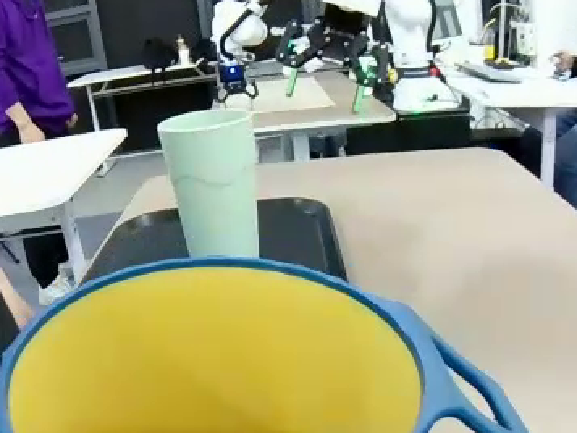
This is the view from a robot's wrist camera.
**Depth of point (522,372) from the viewer?
A. 39.4 centimetres B. 10.8 centimetres C. 20.6 centimetres**
A. 39.4 centimetres

**Work out whether point (315,344) or point (505,117) is the more distant one.
A. point (315,344) B. point (505,117)**
B. point (505,117)

**Point (23,172): less than 50 centimetres from camera?
A. Yes B. No**
B. No

**Find the depth of point (450,191).
A. 77.6 centimetres B. 40.0 centimetres**
A. 77.6 centimetres

